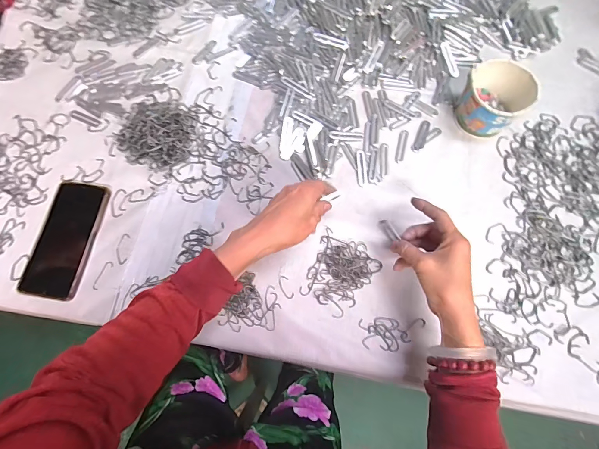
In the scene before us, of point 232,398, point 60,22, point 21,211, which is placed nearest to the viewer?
point 21,211

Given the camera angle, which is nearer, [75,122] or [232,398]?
[75,122]

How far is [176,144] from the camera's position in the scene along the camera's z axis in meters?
0.50

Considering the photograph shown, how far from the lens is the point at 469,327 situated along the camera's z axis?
0.33 metres

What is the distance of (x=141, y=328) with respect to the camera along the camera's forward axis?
292 millimetres

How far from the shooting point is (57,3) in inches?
24.39

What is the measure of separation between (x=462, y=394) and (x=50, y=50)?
0.82m

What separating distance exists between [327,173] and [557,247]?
1.124 ft

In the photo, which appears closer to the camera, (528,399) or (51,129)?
(528,399)

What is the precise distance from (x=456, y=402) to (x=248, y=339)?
25.1cm

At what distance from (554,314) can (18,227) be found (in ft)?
2.52

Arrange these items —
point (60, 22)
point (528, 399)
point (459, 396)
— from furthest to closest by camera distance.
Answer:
point (60, 22)
point (528, 399)
point (459, 396)

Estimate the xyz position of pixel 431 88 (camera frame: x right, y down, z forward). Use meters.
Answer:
(0.220, -0.225, 0.542)

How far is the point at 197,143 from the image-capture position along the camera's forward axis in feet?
1.69

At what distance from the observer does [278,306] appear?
44.1 centimetres

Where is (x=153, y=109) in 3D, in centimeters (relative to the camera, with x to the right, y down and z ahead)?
(-23.3, -18.4, 52.0)

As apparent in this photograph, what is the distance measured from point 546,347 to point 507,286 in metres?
0.09

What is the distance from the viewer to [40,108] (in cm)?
54.1

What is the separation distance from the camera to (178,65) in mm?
565

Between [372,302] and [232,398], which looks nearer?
[372,302]

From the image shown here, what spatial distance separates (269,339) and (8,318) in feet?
4.71

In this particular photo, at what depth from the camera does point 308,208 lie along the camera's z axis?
1.175 ft

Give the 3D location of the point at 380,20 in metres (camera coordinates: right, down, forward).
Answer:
(0.139, -0.351, 0.559)
